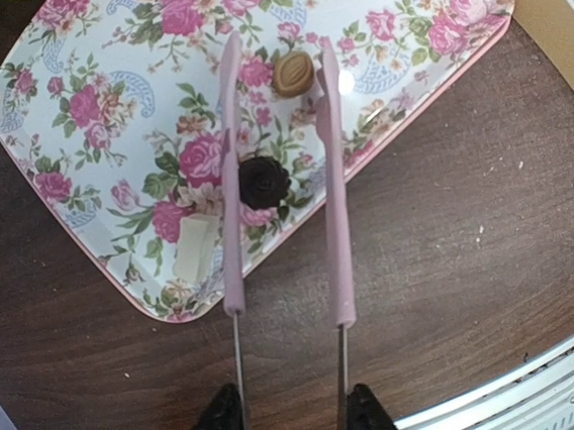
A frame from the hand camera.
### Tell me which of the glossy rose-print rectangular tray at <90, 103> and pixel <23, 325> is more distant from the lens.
pixel <23, 325>

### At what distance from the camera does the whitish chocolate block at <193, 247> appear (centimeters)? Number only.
17.0

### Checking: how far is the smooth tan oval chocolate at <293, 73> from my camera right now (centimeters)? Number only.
16.7

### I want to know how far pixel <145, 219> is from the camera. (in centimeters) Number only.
18.8

